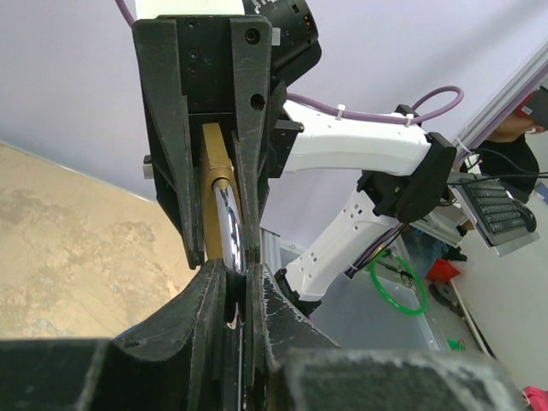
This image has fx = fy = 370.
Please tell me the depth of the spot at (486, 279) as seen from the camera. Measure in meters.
2.74 meters
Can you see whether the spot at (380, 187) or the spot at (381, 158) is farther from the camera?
the spot at (380, 187)
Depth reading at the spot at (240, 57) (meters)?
0.19 meters
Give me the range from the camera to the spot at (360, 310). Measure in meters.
0.89 meters
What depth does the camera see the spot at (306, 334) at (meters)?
0.08 meters
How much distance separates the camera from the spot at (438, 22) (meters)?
0.64 meters
